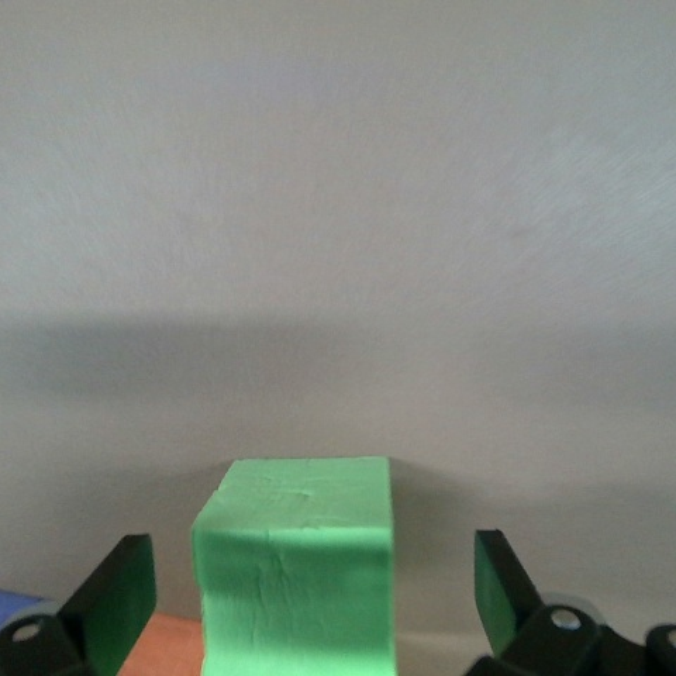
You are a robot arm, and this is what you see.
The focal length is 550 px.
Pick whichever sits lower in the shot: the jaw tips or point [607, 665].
point [607, 665]
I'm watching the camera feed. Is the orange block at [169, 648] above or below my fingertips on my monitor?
below
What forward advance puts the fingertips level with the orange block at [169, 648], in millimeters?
~37mm
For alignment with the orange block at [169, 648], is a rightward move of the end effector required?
no
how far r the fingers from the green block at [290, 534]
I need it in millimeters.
~20mm
